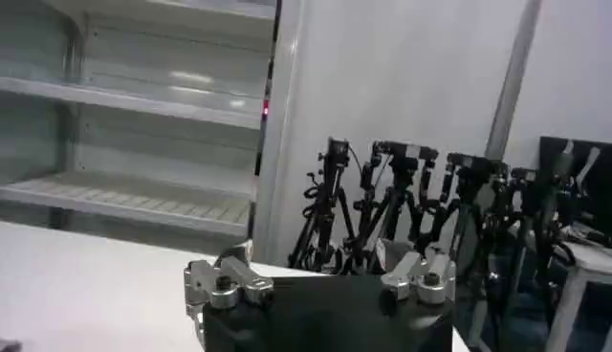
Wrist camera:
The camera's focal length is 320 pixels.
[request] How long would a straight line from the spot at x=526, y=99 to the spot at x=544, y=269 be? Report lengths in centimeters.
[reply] Approximately 88.1 cm.
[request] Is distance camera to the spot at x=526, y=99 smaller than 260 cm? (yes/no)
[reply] Yes.
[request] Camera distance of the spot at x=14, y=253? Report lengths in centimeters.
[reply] Approximately 58.0 cm.
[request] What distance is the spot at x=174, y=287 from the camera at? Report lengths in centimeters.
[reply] Approximately 55.4 cm.
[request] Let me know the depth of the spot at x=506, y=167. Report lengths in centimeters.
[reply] Approximately 106.9 cm.
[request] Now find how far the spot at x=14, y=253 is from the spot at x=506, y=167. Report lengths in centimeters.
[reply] Approximately 132.1 cm.
